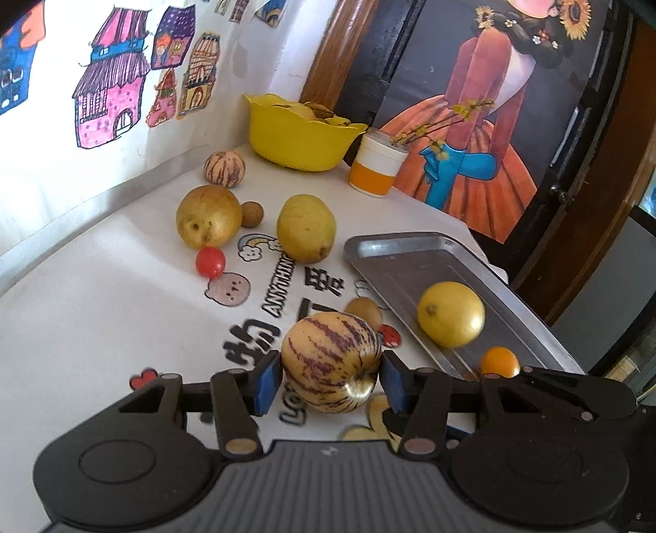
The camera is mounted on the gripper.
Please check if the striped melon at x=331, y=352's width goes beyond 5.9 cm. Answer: No
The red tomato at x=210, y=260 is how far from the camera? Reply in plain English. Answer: The camera is 20.4 cm from the red tomato at x=210, y=260.
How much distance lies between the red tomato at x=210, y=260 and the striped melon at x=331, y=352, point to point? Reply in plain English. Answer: Best guess: 12.6 cm.
